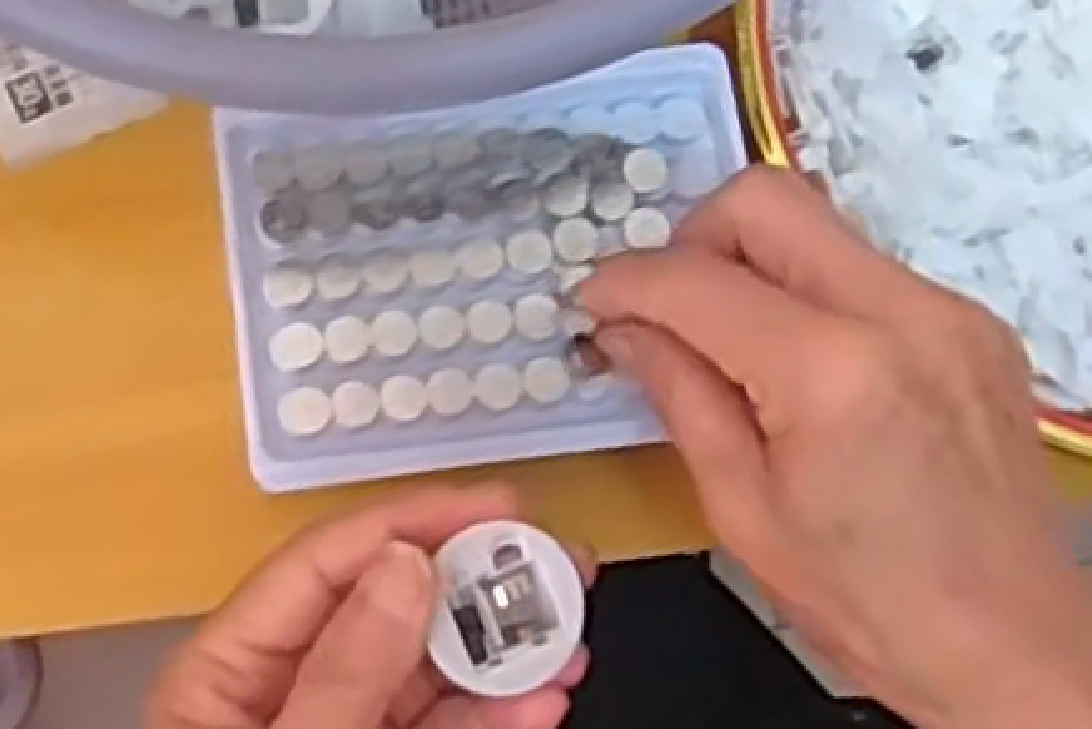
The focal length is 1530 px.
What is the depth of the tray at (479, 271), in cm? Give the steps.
Endpoints: (222, 227), (746, 159)
Actual size ≈ 12.9 cm
Size in the image = √((746 − 222)² + (227 − 159)²) = 528 px
Distance from the camera = focal length × actual size ÷ size in the image = 1530 × 12.9 ÷ 528 = 37.4 cm
